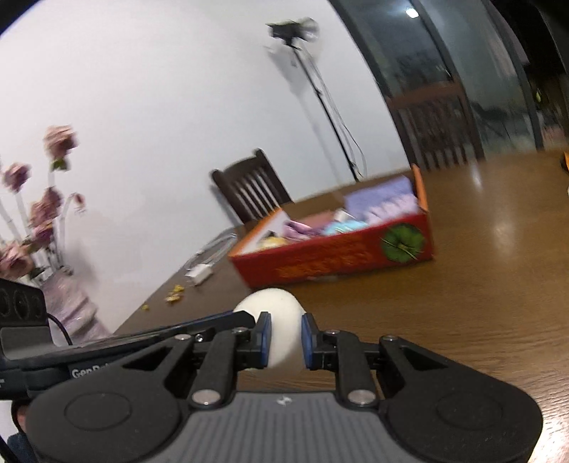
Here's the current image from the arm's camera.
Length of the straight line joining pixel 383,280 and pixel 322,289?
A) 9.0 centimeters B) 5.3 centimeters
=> A
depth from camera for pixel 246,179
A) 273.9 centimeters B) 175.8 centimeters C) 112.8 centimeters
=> C
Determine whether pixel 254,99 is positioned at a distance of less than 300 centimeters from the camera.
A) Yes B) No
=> A
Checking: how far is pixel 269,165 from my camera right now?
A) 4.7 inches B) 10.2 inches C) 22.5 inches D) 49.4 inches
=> D
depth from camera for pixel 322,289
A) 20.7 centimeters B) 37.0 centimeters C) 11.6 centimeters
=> B
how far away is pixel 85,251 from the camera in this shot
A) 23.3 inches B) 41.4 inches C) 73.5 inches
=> A
